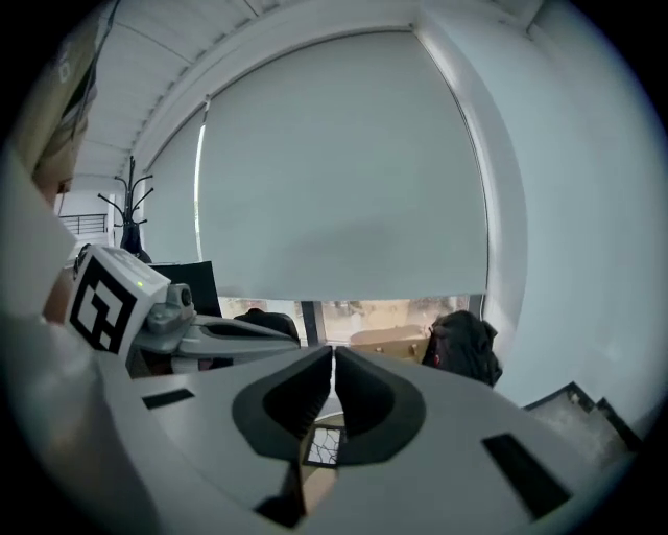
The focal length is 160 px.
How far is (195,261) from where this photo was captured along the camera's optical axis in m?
0.97

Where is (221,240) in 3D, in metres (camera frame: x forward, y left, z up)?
(0.866, 0.713, 0.166)

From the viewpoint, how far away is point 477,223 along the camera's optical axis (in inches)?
21.01

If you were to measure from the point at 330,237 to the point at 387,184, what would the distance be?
1.115ft

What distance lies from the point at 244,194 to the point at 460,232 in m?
1.10

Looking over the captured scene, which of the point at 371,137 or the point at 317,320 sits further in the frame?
the point at 317,320

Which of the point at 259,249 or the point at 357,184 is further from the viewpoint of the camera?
the point at 259,249

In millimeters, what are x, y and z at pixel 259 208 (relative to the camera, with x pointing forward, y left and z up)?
(765, 401, 312)

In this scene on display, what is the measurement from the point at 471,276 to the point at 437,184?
425 millimetres

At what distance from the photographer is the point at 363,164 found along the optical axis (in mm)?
614

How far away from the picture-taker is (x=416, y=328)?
24.39 inches

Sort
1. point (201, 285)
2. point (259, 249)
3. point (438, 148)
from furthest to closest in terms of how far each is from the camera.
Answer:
point (259, 249) → point (201, 285) → point (438, 148)

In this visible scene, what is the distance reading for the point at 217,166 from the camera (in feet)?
2.65

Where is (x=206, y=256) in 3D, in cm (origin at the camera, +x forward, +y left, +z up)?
(92.7, 90.2, 7.5)

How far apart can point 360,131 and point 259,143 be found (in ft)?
1.85

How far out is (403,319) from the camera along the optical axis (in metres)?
0.94

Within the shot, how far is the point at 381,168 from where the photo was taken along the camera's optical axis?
1.969ft

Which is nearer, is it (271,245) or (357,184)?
(357,184)

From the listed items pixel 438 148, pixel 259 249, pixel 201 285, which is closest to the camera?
pixel 438 148

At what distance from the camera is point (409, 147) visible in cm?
55.5

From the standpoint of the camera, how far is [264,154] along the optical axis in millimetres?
713

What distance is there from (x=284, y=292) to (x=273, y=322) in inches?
7.77

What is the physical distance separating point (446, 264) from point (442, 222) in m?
0.18
